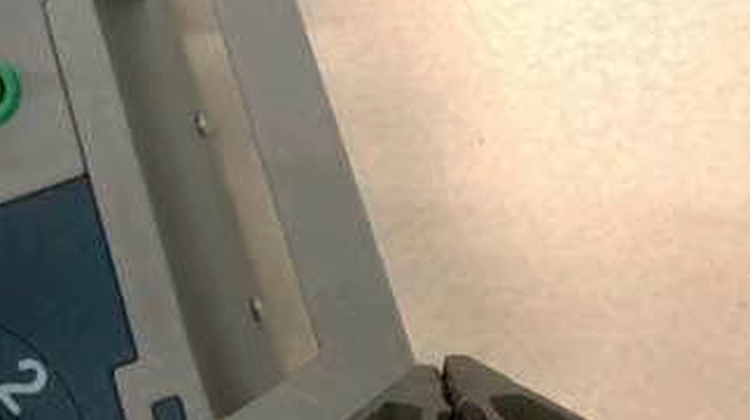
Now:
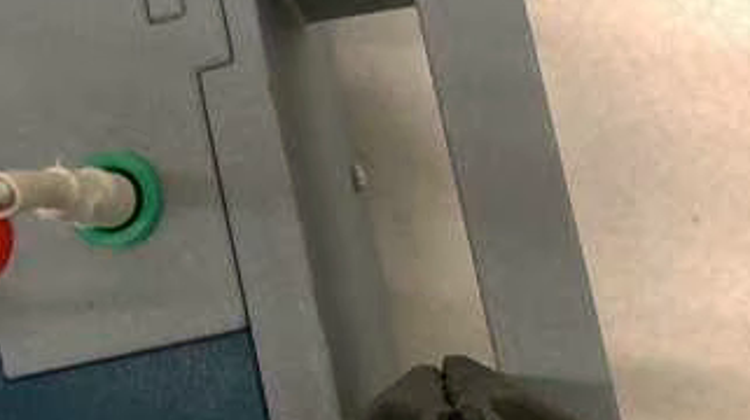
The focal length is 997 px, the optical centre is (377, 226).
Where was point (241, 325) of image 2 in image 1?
[82, 172]
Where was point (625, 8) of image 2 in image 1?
out of view
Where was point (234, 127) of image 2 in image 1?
[69, 35]
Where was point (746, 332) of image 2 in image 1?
[529, 226]
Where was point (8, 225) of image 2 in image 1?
out of view
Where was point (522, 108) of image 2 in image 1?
out of view
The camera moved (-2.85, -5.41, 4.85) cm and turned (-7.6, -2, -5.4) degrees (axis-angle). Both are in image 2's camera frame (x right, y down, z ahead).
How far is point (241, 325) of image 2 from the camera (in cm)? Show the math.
In image 1: (82, 172)
Lens distortion: small
Without the rotation = (82, 172) rotated by (7.6, 2, 5.4) degrees = (127, 13)
Shift in y = 13 - 325 = -312 px
Pixels from centre = 13 - 226 = -213 px
Depth = (focal length * move down - pixels from centre * move ahead) / shift = (997 * (-5.41) - (-213) * 4.85) / (-312) = (-5393.77 - (-1033.05)) / (-312) = -4360.72 / (-312) = 14.0 cm
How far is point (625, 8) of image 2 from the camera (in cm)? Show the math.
In image 1: out of view, so can't triangulate
Depth by eye: about 22.1 cm
